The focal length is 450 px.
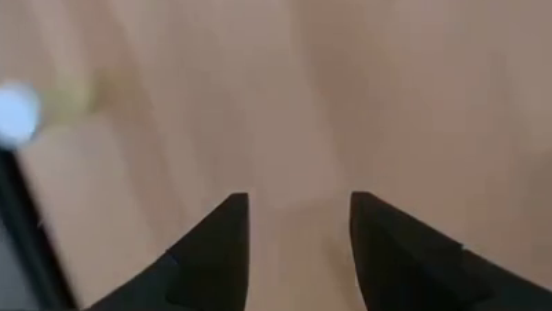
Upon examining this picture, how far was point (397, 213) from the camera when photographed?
0.316 feet

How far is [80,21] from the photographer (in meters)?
0.248

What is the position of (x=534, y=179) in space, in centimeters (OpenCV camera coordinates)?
(13.4, 1.2, 23.5)

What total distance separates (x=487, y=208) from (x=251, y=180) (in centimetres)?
12.9

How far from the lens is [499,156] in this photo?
234 mm

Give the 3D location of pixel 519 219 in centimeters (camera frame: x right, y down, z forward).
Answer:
(13.0, 3.4, 24.1)

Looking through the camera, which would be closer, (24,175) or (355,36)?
(355,36)

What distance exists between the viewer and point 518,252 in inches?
9.67

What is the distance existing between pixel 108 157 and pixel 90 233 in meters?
0.054

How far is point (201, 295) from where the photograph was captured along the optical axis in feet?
0.206

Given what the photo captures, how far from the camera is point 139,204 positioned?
0.272m

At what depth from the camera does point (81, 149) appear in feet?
0.881

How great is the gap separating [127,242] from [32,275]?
0.075 metres

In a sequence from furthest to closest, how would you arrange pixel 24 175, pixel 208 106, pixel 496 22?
pixel 24 175 → pixel 208 106 → pixel 496 22

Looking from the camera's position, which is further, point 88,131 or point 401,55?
point 88,131

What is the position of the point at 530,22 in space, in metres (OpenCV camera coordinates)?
(0.123, -0.065, 0.216)

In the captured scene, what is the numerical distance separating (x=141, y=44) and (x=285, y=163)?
105mm

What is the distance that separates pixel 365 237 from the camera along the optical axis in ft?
0.317

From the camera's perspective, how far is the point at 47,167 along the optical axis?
0.275 m

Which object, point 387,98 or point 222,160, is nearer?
point 387,98

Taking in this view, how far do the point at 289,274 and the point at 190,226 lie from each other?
0.217ft

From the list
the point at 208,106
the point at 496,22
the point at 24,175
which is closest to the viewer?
the point at 496,22

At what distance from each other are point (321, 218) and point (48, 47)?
7.36 inches
